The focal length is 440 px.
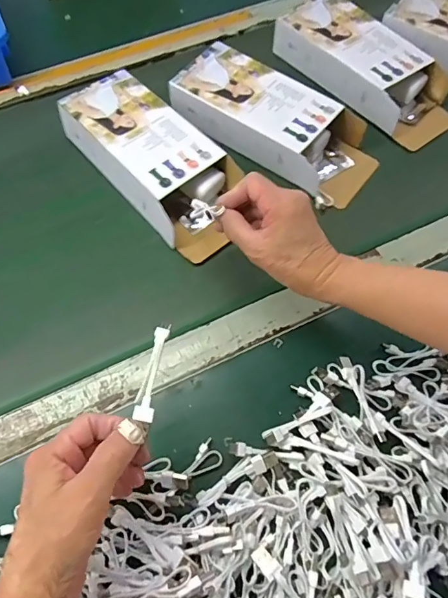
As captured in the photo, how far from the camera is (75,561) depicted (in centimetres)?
24.1

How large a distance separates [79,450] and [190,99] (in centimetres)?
42.6

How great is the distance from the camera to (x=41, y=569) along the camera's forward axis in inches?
8.96

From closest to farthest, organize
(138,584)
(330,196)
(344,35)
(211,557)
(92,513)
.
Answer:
(92,513)
(138,584)
(211,557)
(330,196)
(344,35)

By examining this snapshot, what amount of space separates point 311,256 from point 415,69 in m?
0.351

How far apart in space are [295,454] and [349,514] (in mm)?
58

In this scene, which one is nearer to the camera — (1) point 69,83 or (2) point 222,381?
(2) point 222,381

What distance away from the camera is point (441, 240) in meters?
0.501

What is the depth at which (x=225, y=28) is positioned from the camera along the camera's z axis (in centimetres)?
66.5

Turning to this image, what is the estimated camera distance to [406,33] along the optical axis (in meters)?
0.601

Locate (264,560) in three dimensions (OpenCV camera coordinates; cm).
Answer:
(2.9, 19.7, 33.5)

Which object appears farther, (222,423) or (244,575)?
(222,423)

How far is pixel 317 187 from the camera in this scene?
1.675ft

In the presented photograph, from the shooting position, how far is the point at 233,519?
0.345m

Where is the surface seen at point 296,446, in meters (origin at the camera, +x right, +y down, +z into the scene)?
(0.060, 0.125, 0.380)

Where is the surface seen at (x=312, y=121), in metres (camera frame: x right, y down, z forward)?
(0.100, -0.202, 0.516)

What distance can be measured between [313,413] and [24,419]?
0.856ft

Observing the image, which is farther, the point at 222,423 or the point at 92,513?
the point at 222,423

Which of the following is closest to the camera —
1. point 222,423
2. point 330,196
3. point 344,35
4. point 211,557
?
point 211,557

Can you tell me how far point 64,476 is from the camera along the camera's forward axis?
0.265 metres

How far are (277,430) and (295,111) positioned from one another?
362 mm

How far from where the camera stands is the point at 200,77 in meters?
0.539
